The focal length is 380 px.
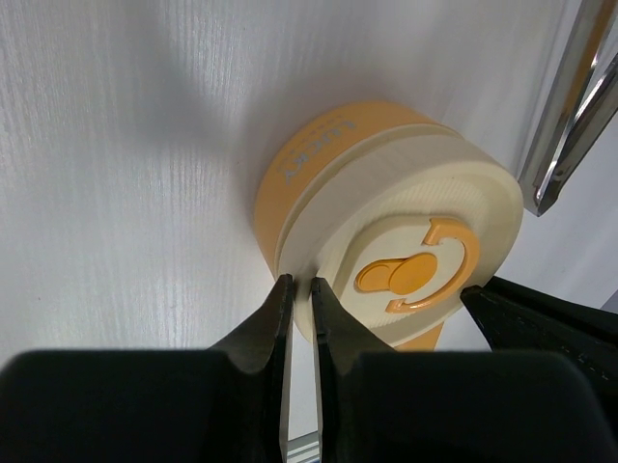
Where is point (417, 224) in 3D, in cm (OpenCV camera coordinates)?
(4.3, -0.4, 15.0)

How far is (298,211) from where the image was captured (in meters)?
0.154

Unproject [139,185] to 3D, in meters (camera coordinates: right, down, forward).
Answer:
(-0.074, -0.021, 0.162)

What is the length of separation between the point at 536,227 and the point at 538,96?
14.9 cm

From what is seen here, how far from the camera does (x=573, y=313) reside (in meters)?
0.172

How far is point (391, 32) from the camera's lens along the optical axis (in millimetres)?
170

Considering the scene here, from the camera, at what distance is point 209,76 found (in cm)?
14.8

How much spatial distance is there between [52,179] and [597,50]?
0.900 ft

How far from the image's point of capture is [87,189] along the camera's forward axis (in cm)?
15.3

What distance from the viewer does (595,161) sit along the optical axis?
12.63 inches

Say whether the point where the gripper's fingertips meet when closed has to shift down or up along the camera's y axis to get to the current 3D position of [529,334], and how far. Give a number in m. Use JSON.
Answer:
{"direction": "down", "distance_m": 0.027}

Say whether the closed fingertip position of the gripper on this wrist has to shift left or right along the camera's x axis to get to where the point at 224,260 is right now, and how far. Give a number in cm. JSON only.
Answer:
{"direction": "left", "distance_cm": 4.6}

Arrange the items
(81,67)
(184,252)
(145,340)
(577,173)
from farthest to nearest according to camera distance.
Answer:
(577,173) > (145,340) > (184,252) > (81,67)

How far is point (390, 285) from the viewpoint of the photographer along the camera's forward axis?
166mm

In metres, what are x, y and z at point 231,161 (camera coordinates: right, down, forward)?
(-0.037, -0.034, 0.174)

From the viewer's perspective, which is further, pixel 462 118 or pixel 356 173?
pixel 462 118

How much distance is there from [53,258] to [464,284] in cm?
19.9

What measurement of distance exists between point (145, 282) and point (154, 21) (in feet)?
0.398

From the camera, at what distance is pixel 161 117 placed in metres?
0.149

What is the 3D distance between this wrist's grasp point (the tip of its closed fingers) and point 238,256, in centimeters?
7.2

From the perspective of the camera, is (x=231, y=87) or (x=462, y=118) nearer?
(x=231, y=87)

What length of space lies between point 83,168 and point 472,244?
17.0 cm

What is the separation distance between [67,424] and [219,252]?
176 mm

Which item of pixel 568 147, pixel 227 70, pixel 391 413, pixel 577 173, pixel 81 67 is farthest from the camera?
pixel 577 173

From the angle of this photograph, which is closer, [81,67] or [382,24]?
[81,67]

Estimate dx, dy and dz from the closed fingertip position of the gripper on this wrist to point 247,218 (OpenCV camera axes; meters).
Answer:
(-0.031, -0.028, 0.048)

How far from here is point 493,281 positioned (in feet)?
0.657
